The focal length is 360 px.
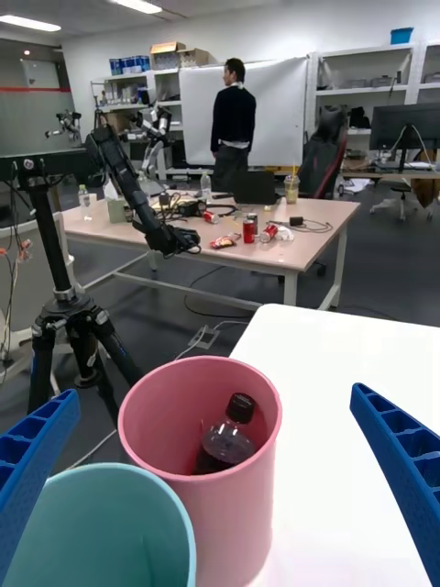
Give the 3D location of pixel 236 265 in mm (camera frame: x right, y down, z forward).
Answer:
(83, -130, 1583)

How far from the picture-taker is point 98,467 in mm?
308

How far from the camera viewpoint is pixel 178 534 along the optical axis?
0.937 feet

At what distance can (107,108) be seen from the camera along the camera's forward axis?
691.5 centimetres

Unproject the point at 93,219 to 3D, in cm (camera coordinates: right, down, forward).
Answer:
(-77.9, -47.4, 225.6)

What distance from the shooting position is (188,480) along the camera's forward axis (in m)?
0.29

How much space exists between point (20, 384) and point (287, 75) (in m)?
5.48

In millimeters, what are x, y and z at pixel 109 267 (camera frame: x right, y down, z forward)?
(-1063, -273, 3526)

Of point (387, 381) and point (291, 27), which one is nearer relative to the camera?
point (387, 381)

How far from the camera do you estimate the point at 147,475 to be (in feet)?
0.98

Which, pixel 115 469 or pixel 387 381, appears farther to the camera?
pixel 387 381

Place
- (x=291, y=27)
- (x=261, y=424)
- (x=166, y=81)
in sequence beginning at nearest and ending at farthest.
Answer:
(x=261, y=424)
(x=291, y=27)
(x=166, y=81)

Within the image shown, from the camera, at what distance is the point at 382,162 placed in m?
3.56

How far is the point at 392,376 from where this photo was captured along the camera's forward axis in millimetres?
707

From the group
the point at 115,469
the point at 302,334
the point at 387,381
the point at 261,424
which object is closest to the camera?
the point at 115,469

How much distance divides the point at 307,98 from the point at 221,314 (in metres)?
4.58

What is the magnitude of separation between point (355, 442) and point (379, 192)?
224.00 inches

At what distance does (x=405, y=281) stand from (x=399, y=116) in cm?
148.9

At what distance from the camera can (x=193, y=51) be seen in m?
5.97

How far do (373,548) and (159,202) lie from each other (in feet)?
7.36

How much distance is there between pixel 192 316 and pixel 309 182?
4.798 feet

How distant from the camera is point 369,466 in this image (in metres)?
0.54

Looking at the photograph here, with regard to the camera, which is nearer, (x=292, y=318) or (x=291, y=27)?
(x=292, y=318)
